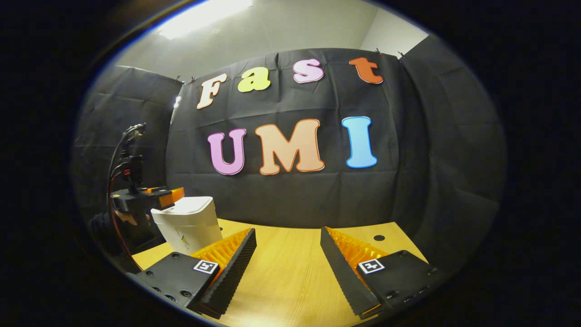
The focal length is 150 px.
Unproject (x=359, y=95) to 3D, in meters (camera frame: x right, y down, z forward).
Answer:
(0.398, -0.515, 0.641)

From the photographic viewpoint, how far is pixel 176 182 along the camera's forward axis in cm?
96.8

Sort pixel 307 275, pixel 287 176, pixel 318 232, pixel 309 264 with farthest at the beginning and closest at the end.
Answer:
1. pixel 287 176
2. pixel 318 232
3. pixel 309 264
4. pixel 307 275

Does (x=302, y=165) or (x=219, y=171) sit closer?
(x=302, y=165)

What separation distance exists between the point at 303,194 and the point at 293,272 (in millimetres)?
447

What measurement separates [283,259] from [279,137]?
2.137 feet

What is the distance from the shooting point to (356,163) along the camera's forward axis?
68.0cm

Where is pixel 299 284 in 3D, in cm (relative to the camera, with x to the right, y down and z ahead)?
(3.6, 35.7, 32.8)

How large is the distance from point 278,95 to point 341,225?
90.0 cm

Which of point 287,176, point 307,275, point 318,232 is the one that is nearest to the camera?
point 307,275

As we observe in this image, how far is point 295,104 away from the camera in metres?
0.730

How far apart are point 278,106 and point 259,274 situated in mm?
898

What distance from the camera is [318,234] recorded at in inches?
25.41

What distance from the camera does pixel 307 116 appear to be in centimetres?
72.0

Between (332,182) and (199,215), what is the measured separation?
603 mm

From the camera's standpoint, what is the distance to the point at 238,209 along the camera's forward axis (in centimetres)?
86.1

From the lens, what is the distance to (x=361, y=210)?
27.20 inches

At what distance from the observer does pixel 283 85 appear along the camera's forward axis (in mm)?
751

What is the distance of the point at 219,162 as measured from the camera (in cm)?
86.5

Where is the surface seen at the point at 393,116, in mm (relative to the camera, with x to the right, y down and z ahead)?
(583, -377, 602)

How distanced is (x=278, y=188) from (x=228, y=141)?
1.451 feet

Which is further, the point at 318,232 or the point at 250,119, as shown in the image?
the point at 250,119

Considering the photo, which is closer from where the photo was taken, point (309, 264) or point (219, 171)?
point (309, 264)
